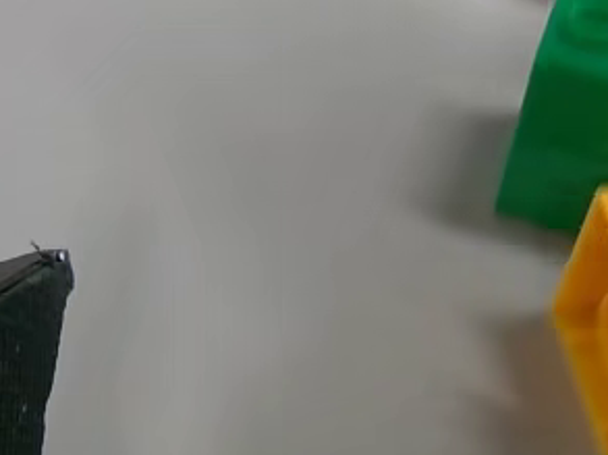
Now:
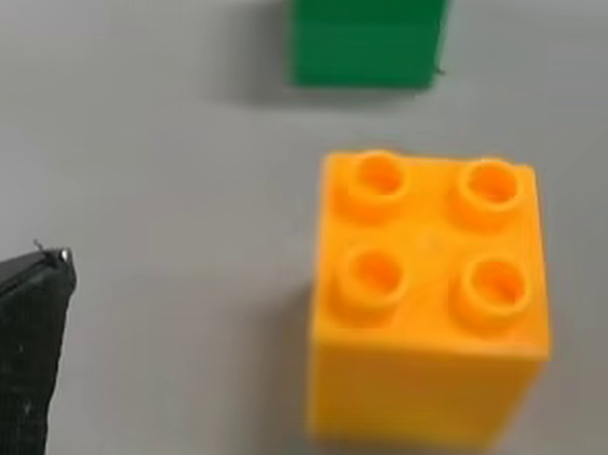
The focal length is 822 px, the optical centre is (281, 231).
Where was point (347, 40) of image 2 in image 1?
[574, 181]
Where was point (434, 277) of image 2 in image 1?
moved
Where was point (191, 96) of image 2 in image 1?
[376, 199]
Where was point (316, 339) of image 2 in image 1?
moved
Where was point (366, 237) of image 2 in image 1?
moved
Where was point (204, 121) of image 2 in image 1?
[381, 230]
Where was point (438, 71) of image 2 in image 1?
out of view
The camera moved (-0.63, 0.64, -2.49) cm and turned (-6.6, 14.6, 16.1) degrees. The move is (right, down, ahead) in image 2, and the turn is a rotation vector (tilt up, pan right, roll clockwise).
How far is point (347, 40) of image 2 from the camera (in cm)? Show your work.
Same point in image 1: (574, 181)
Lens distortion: small
Without the rotation = (574, 181) rotated by (6.6, -14.6, -16.1) degrees = (322, 42)
Disparity in x = 322 − 347 = -25 px
Pixels from centre = 322 − 281 = 41 px
Depth = (focal length × move right − pixels from centre × move ahead) / disparity = (822 × (-0.63) − 41 × (-2.49)) / (-25) = (-517.86 − (-102.09)) / (-25) = -415.77 / (-25) = 16.6 cm
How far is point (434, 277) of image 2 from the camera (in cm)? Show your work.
Same point in image 1: it moved, so can't triangulate
Depth by eye ≈ 10.9 cm
